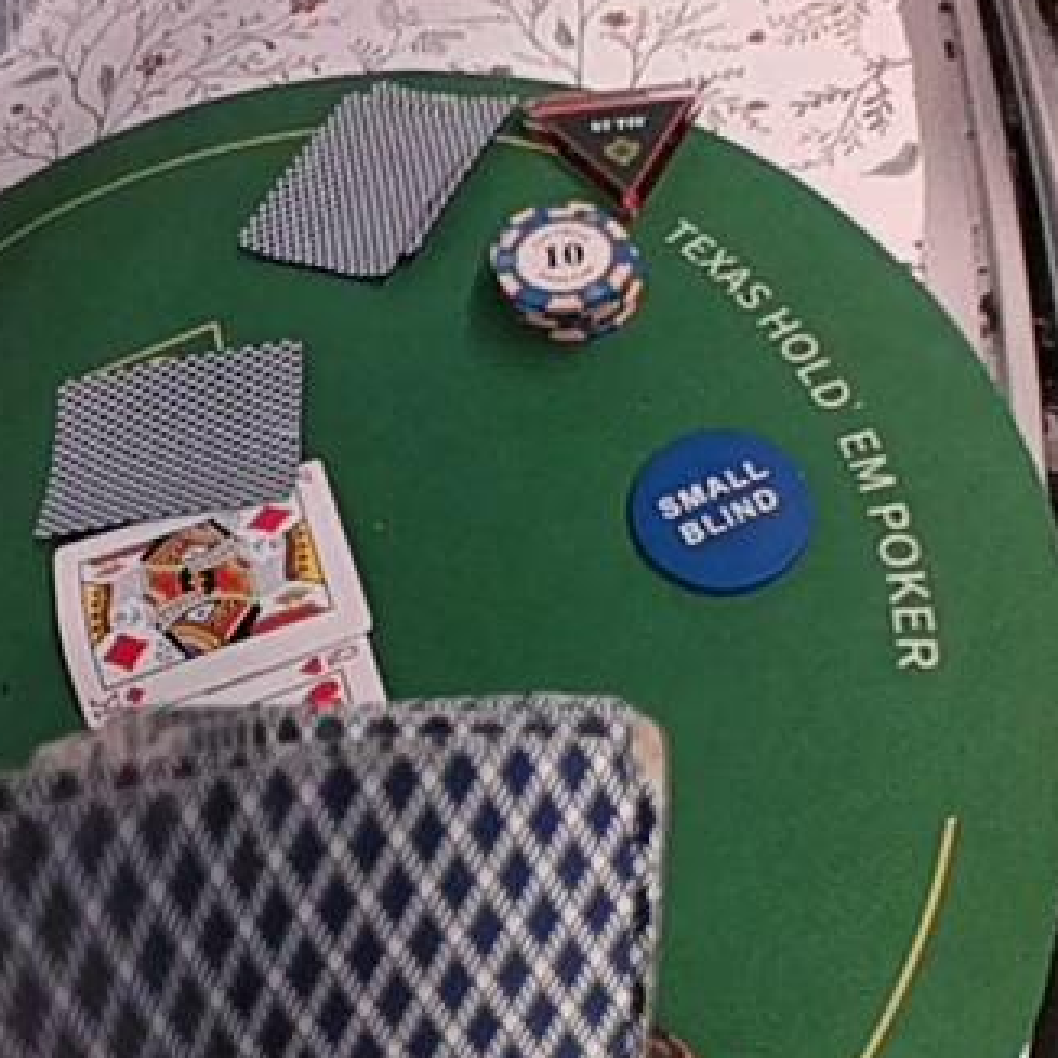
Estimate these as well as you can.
What depth would a depth sensor at the camera report for the blue disc? Roughly is fine. Answer: Looks like 28 centimeters.
Let's figure out how wide the blue disc is. Roughly is fine. Answer: Looks like 5 centimeters.
